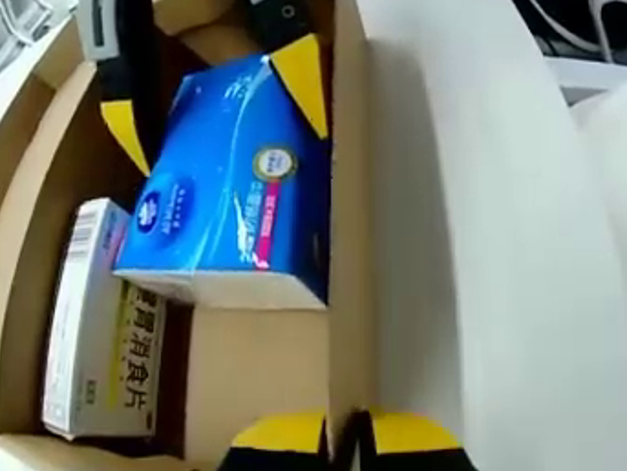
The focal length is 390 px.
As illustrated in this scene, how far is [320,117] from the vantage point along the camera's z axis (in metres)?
0.168

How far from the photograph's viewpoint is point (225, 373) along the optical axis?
0.630 feet

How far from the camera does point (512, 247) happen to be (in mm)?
175

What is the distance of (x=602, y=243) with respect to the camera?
0.519ft

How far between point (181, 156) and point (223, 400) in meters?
0.128

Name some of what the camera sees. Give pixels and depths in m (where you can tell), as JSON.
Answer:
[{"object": "cardboard shoe box", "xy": [0, 294]}, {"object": "small white carton", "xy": [92, 347], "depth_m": 0.159}, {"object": "pack", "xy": [229, 192], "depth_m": 0.163}]

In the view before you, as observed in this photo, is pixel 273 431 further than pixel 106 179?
No

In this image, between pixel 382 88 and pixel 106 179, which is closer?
pixel 106 179

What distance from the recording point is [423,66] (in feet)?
0.798

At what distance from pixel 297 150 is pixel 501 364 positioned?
13.4cm

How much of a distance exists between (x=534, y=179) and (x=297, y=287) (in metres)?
0.141

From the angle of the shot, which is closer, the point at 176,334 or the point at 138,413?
the point at 138,413

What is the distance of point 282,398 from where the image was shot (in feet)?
0.580

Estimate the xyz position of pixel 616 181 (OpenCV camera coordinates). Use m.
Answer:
(0.170, -0.032, 0.166)

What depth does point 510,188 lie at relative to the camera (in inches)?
7.39

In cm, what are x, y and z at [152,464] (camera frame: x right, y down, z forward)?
(-7.6, 10.5, 14.4)

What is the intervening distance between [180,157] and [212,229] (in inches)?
2.04

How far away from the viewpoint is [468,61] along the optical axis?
23.4 cm
